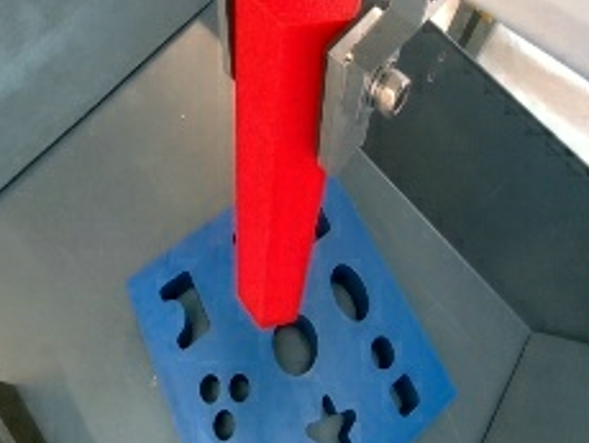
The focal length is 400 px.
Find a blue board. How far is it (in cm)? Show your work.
Location: (331, 398)
Endpoints: (172, 415), (403, 299)
Span in the image = √((403 - 172)² + (415 - 299)²) = 258 px
True span ≈ 23.0 cm
Depth = focal length × true span / span in the image = 400 × 23.0 / 258 = 35.7 cm
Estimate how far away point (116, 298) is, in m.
0.428
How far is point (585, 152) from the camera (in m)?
0.449
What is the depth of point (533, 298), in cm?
41.9
